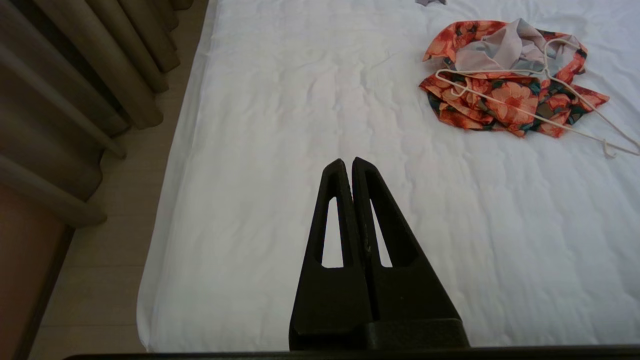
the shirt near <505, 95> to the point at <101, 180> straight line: 148.2 centimeters.
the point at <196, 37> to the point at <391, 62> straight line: 144.7 centimeters.
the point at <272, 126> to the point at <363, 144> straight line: 19.6 centimeters.
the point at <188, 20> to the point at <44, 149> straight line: 116.5 centimeters.
